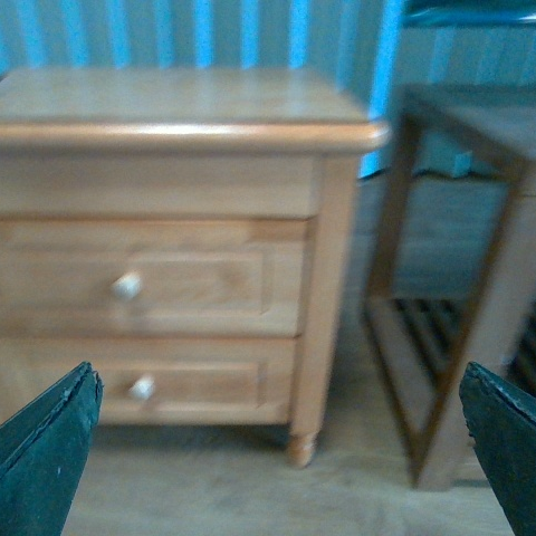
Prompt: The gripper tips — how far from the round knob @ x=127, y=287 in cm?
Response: 38.9

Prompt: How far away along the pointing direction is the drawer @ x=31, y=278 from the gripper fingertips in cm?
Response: 32.8

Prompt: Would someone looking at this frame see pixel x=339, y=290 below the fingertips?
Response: no

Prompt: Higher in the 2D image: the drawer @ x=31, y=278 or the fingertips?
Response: the drawer @ x=31, y=278

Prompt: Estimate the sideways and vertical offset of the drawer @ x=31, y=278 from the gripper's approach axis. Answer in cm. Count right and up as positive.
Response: [-22.2, -17.0]

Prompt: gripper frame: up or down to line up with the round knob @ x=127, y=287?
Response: down

